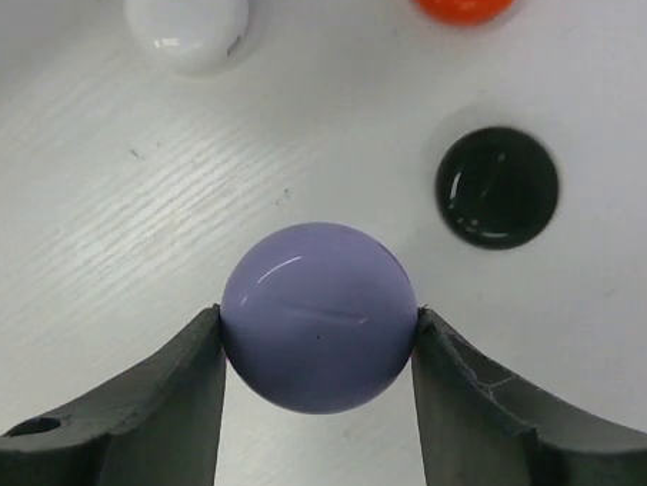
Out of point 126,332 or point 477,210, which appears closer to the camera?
point 477,210

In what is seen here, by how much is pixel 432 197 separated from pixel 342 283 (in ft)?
0.381

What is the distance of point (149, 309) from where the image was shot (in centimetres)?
23.8

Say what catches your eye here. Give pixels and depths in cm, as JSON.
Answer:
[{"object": "lavender case", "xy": [317, 295], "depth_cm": 12.9}]

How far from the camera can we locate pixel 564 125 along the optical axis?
0.761ft

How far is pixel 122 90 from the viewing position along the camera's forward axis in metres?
0.239

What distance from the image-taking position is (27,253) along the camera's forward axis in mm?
240

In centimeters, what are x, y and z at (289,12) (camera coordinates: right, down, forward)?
(-1.4, -9.7, 23.6)

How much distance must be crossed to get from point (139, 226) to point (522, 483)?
0.203m

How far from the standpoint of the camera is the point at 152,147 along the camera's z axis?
238mm

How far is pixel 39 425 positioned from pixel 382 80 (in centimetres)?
19.5

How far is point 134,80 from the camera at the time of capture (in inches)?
9.39

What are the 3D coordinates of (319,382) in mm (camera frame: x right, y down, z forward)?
(-1, 34, 134)

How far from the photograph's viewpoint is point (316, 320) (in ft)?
0.425

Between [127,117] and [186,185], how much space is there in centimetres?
3.8

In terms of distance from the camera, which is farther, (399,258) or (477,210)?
(399,258)

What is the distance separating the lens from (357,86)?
23.5 cm
